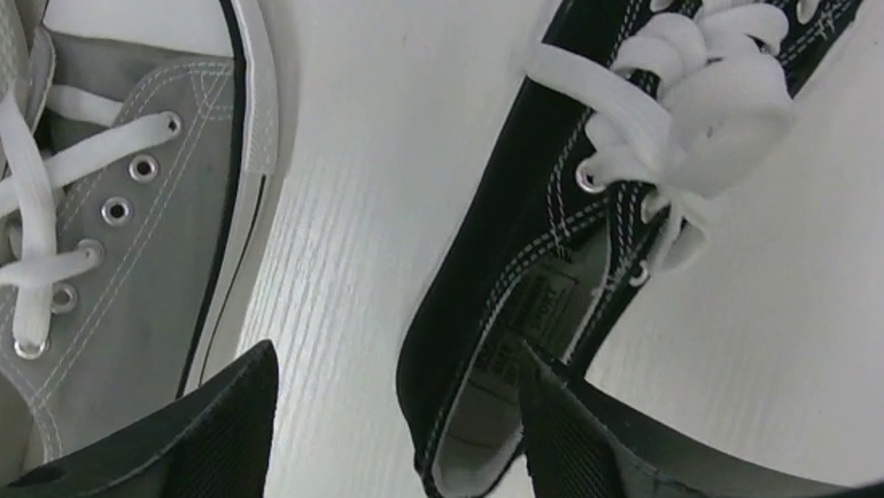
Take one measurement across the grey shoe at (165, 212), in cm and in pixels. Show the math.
Actual span ≈ 8.2 cm
Edge pixels: (7, 179), (253, 231)
Apparent span = √((253 − 7)² + (231 − 179)²) = 251 px
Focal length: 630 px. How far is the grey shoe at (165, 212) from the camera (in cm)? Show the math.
Depth = focal length × actual span ÷ apparent span = 630 × 8.2 ÷ 251 = 20.6 cm
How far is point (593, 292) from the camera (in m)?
0.175
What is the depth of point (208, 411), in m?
0.100
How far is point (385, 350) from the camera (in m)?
0.250
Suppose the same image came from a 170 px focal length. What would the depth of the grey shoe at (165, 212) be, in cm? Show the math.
Depth = focal length × actual span ÷ apparent span = 170 × 8.2 ÷ 251 = 5.6 cm
